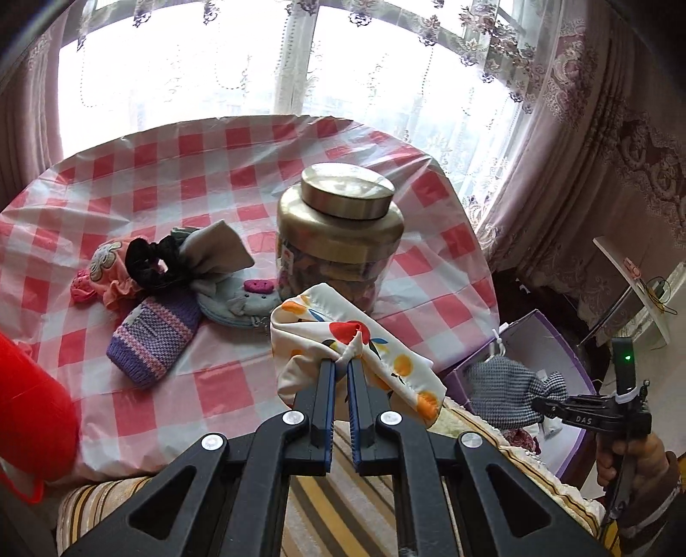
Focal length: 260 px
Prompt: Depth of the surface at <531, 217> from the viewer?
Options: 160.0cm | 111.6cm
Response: 111.6cm

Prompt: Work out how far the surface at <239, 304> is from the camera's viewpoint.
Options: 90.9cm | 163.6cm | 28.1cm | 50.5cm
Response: 28.1cm

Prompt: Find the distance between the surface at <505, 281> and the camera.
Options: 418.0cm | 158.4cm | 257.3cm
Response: 158.4cm

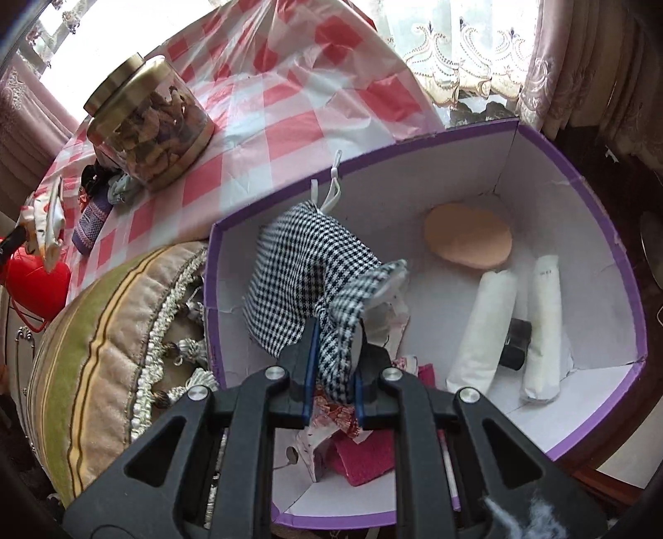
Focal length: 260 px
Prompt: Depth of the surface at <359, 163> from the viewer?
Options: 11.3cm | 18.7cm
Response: 18.7cm

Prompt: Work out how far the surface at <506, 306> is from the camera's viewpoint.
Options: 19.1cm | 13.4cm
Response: 19.1cm

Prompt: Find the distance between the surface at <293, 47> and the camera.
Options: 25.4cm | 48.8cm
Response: 25.4cm

